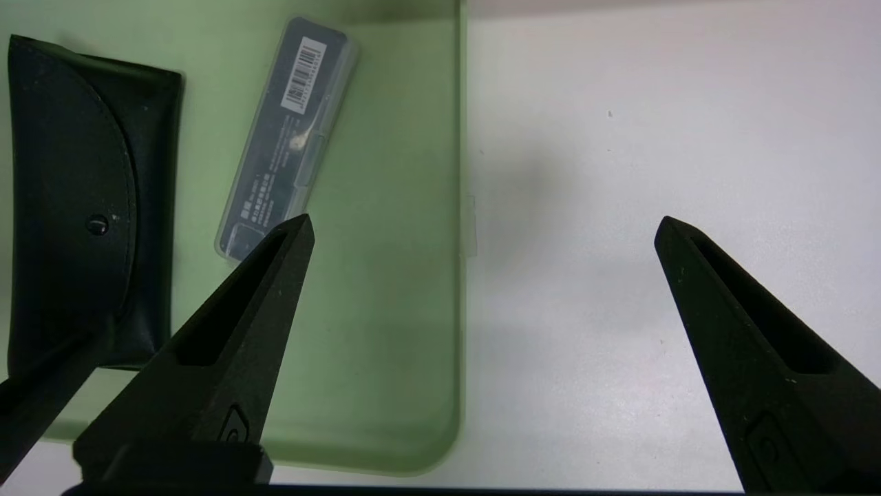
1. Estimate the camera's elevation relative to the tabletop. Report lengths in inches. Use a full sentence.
The lens's height over the tabletop is 8.8 in.
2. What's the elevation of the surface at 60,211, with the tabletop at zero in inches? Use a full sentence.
The surface at 60,211 is 1.5 in above the tabletop.
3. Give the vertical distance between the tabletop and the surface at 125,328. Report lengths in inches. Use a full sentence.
The surface at 125,328 is 1.0 in above the tabletop.
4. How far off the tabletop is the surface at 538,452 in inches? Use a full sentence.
Measured up from the tabletop, the surface at 538,452 is at 0.0 in.
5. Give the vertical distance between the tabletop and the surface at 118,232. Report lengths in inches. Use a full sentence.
The surface at 118,232 is 1.3 in above the tabletop.
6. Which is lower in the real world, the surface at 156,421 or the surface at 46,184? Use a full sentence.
The one that's lower is the surface at 46,184.
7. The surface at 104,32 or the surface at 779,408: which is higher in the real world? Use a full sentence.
The one that's higher is the surface at 779,408.
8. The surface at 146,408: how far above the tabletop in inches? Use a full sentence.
Relative to the tabletop, the height of the surface at 146,408 is 6.7 in.
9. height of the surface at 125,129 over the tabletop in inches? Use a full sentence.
Measured up from the tabletop, the surface at 125,129 is at 1.1 in.
